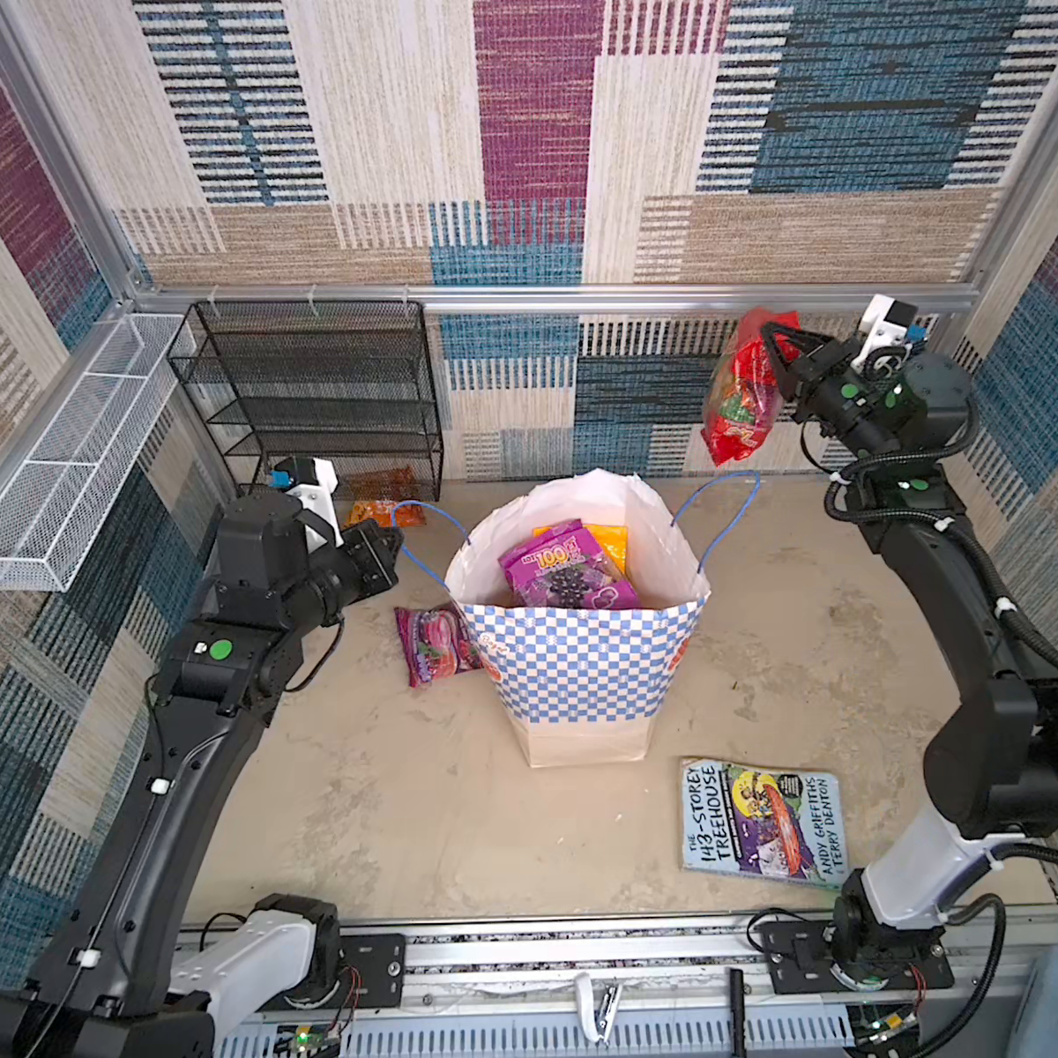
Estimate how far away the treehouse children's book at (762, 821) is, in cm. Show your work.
Edges: (681, 813), (843, 829)
True size ≈ 19.7 cm
Apparent size = √((843 - 681)² + (829 - 813)²) = 163 px
Focal length ≈ 670 px
Distance = focal length · true size / apparent size = 670 · 19.7 / 163 = 81.0 cm
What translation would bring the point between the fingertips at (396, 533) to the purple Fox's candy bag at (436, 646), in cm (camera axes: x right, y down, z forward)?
0.7, 15.9, 26.6
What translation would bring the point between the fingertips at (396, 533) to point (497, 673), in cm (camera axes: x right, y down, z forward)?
10.5, 16.2, 7.3
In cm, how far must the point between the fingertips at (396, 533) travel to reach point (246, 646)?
25.9
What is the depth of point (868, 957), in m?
0.690
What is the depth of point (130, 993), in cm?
37.4
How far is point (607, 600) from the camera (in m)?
0.848
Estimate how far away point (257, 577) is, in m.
0.498
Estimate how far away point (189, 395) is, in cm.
109.9
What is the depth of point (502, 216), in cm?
90.2
